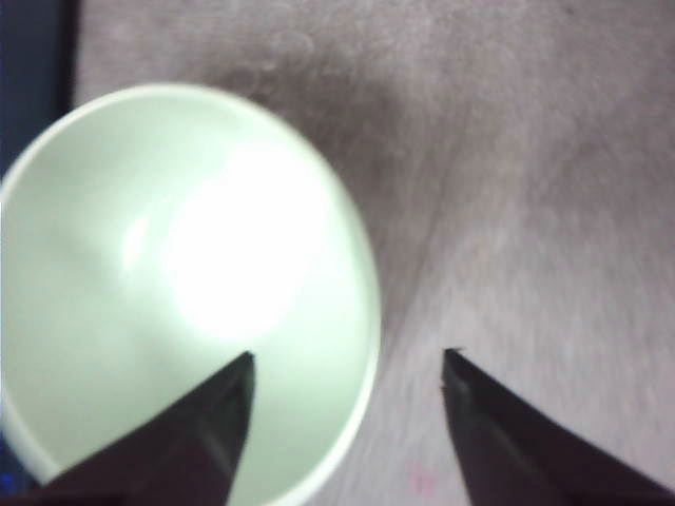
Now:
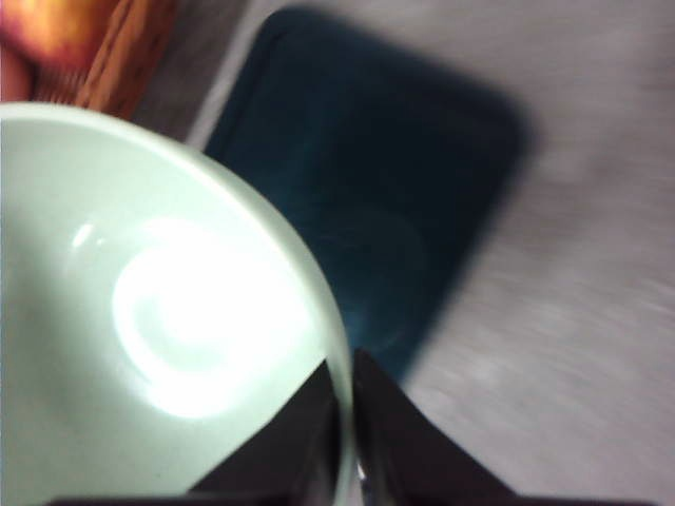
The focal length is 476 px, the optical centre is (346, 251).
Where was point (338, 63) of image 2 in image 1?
out of view
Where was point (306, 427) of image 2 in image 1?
on the gripper
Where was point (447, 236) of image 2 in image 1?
[22, 114]
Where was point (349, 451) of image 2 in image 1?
on the gripper
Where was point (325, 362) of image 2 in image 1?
on the gripper
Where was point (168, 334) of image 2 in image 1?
out of view
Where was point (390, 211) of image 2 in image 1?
out of view
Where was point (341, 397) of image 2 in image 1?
on the gripper
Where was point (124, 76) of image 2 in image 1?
out of view
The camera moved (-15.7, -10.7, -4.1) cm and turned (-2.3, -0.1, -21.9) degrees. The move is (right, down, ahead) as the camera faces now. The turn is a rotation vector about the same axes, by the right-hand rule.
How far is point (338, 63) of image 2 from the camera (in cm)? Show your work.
In image 1: out of view, so can't triangulate
Depth ≈ 25.3 cm
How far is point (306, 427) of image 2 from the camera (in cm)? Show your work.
In image 1: it moves with the camera, so can't triangulate
Depth ≈ 8.4 cm
